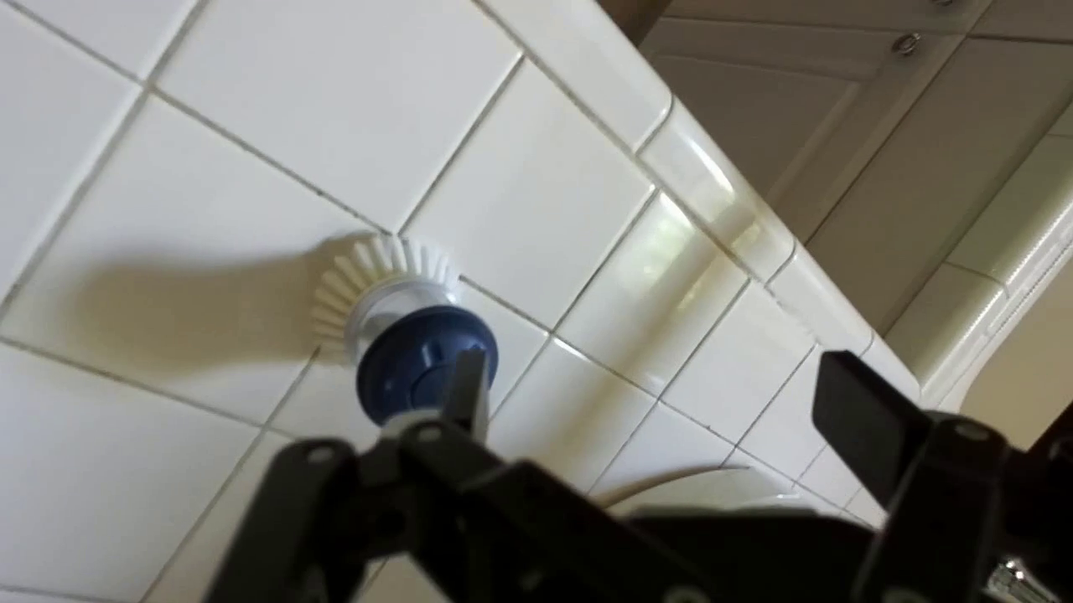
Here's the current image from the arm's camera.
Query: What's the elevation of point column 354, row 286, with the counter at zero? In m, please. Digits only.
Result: 0.016
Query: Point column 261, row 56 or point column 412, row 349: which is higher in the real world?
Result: point column 412, row 349
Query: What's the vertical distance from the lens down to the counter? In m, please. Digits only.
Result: 0.274
